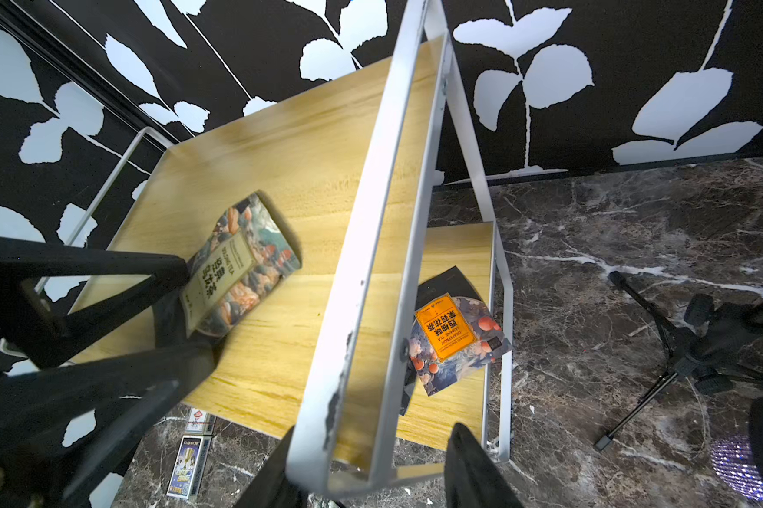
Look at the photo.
Input: How far does the small black tripod @ (701, 356) lie from the point of view of this shot? Roughly is fine.
Output: 242mm
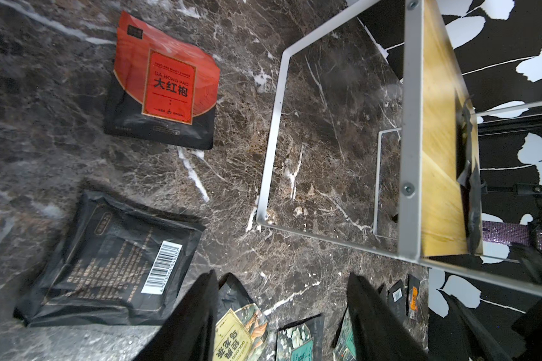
Input: How far does the barcode tea bag @ (111, 278) lie from the point of view of this shot? Roughly is fine.
Output: 149mm
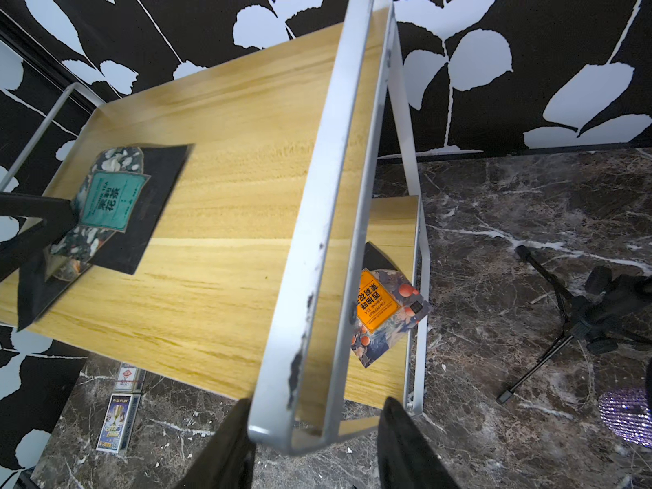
Input: How far does the small tripod @ (630, 292) lie from the point of view of this shot? Roughly is fine.
Output: 202mm
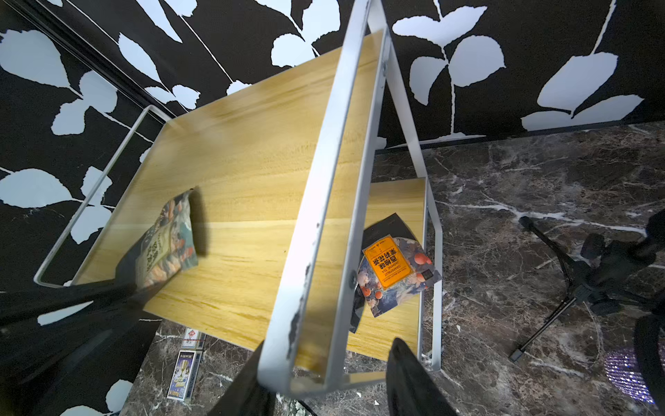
Input: How far does the small black tripod @ (594, 283) lie from the point of view of this shot? Roughly is fine.
Output: 240mm
